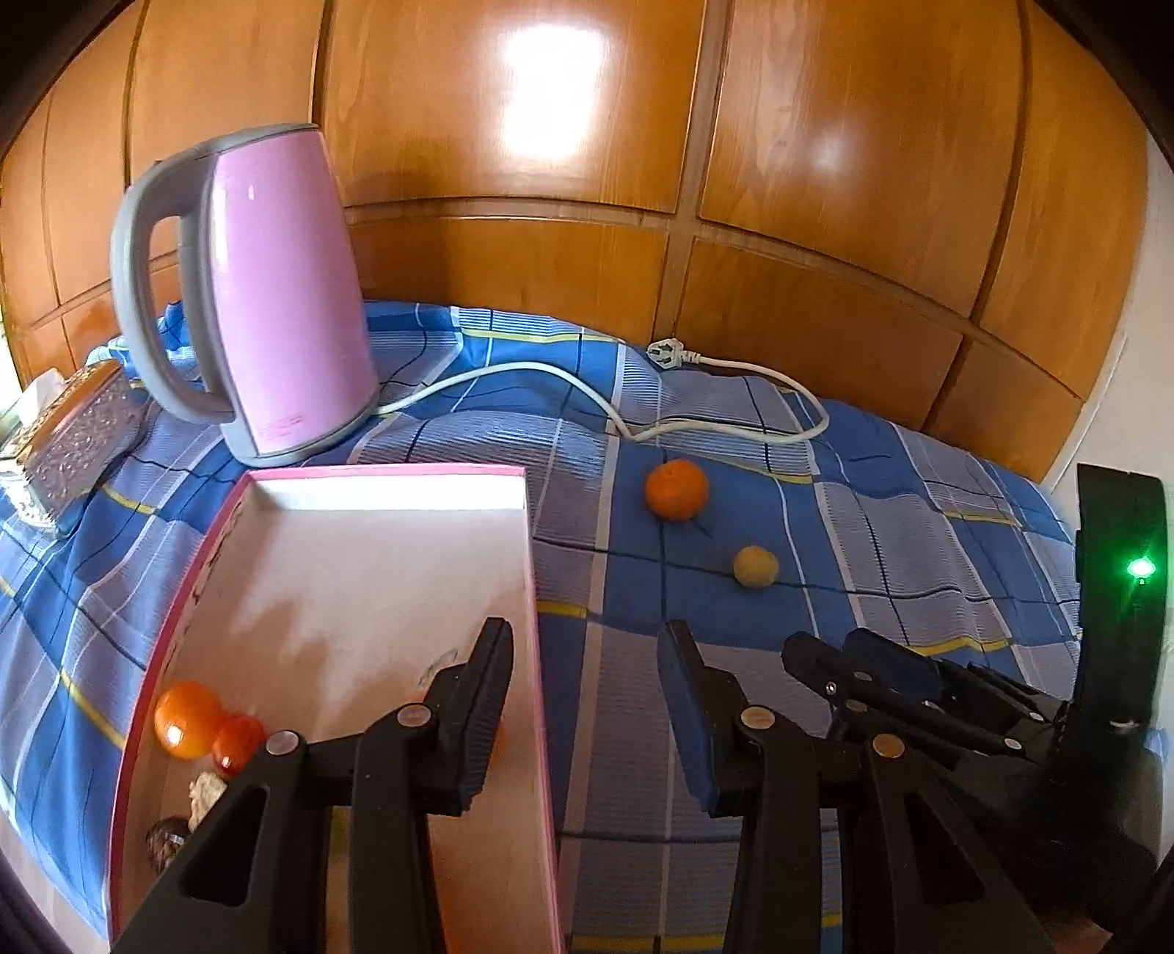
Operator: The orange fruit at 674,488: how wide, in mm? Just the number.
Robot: 40
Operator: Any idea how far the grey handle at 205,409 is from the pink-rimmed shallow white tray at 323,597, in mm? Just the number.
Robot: 156
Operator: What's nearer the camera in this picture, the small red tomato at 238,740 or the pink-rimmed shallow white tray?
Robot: small red tomato
